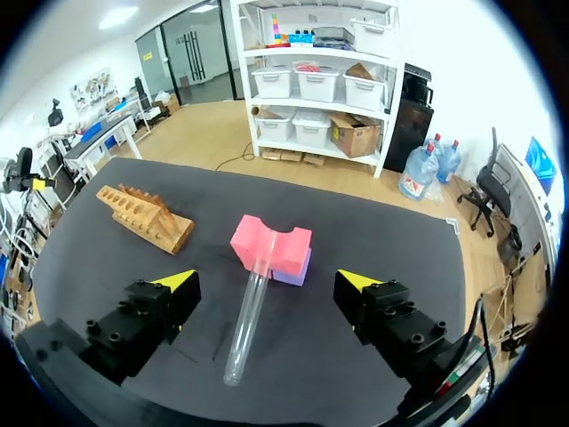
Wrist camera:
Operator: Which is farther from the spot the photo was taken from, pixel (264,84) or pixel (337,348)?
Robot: I'd go with pixel (264,84).
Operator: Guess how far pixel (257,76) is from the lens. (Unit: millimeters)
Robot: Its depth is about 1150 millimetres.
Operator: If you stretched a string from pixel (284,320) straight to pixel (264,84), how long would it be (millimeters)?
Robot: Roughly 1452 millimetres.
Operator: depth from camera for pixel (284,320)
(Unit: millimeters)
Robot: Maybe 204 millimetres.
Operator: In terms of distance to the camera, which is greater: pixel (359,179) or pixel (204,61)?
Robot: Pixel (204,61).
